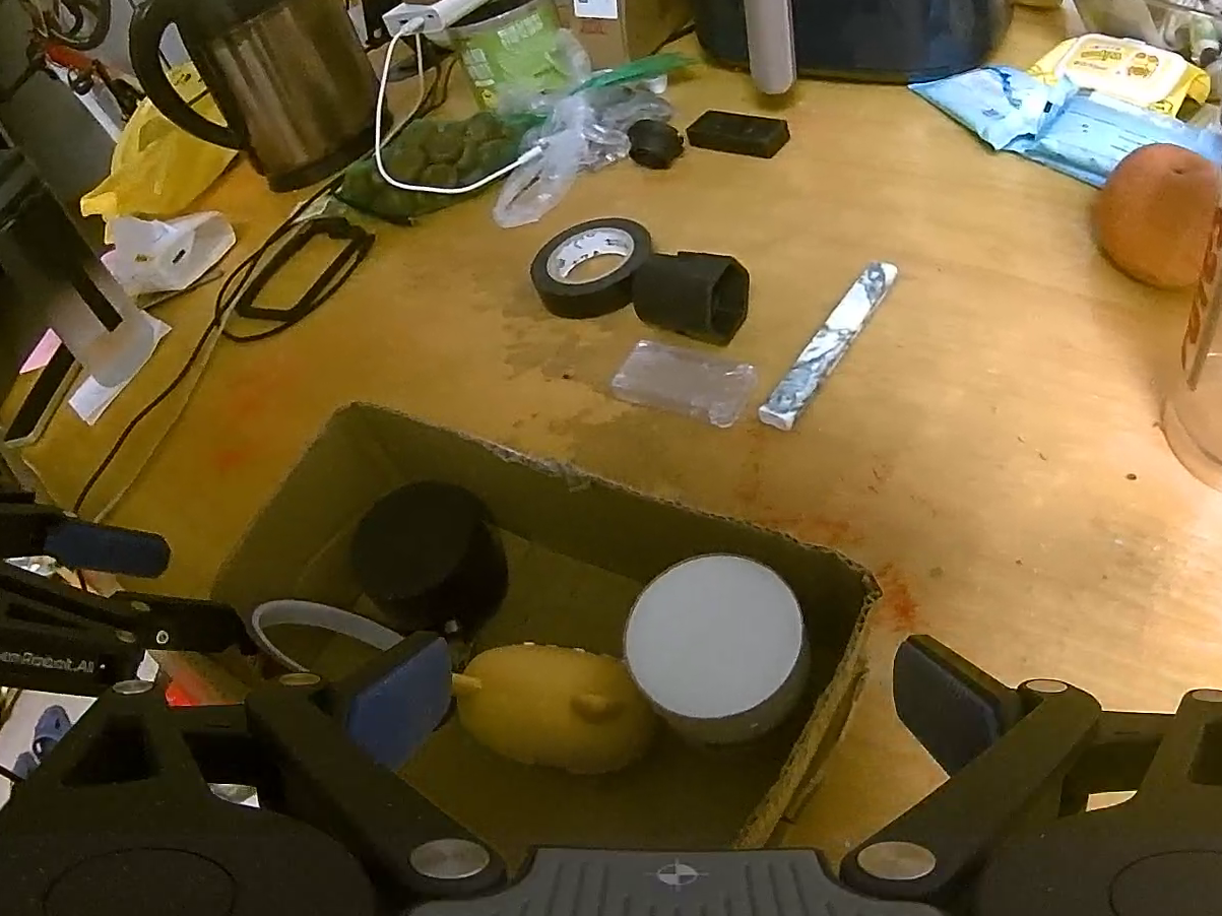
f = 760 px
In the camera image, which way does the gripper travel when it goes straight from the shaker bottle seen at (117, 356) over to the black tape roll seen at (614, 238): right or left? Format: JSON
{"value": "right"}
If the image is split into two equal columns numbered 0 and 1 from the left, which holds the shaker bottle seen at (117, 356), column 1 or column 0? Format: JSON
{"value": "column 0"}
